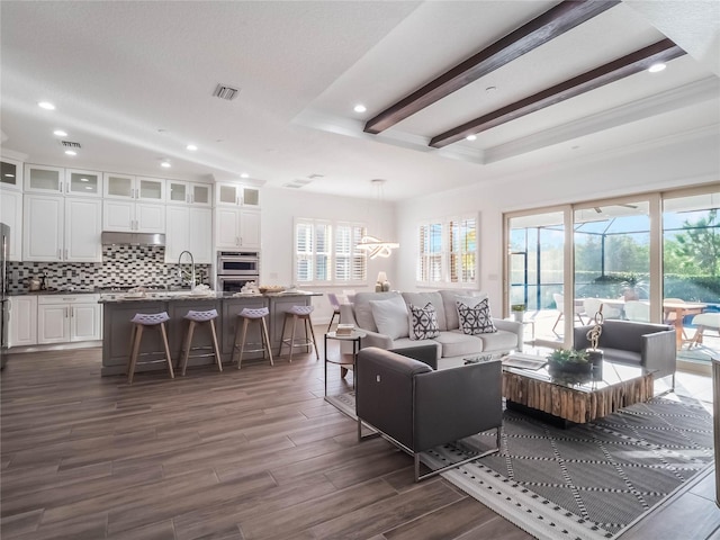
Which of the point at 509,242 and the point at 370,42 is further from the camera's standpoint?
the point at 509,242

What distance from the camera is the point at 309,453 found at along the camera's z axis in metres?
2.67

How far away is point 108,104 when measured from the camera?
4.05 metres

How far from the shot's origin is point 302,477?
7.77 feet

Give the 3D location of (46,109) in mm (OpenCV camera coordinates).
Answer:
(-3461, -1771, 4223)

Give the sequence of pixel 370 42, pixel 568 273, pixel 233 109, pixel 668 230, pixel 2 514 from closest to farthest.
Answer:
1. pixel 2 514
2. pixel 370 42
3. pixel 233 109
4. pixel 668 230
5. pixel 568 273

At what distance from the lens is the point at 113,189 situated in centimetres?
658

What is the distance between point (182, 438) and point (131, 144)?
4.28 m

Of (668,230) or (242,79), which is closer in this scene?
(242,79)

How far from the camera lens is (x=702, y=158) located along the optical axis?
461 cm

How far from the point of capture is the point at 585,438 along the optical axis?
2.93m

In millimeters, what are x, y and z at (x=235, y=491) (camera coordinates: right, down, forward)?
(-727, 1292, 2234)

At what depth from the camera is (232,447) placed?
279 cm

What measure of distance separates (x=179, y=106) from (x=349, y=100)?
1819 mm

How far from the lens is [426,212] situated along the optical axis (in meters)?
8.74

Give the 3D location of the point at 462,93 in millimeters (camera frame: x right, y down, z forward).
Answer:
(1073, -1836, 3986)

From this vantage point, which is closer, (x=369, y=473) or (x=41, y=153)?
(x=369, y=473)

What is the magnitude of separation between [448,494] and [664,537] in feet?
3.38

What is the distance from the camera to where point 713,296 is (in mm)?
4691

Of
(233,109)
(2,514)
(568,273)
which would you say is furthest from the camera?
(568,273)

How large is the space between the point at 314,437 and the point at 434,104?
3590mm

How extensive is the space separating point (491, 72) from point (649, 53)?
1233 mm

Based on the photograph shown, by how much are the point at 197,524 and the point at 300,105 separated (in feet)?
12.0
